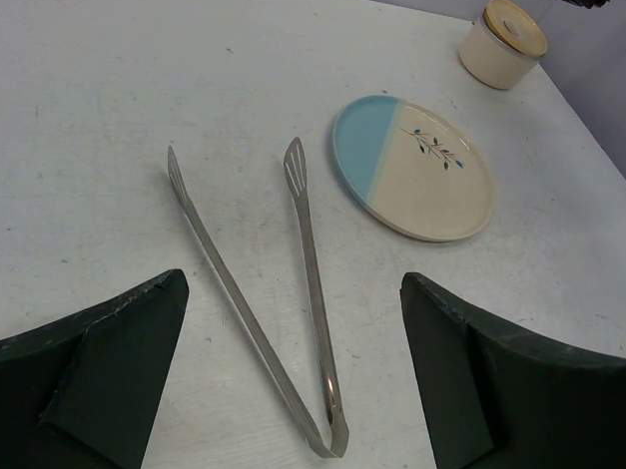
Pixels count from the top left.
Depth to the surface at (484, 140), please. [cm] It's about 54.4 cm away.
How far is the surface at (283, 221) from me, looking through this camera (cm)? That's 36.9 cm.
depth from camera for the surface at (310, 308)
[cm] Roughly 33.3 cm from the viewpoint.
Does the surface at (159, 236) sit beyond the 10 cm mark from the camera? Yes.
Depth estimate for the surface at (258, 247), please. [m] Close to 0.346 m.
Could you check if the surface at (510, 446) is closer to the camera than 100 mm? Yes.
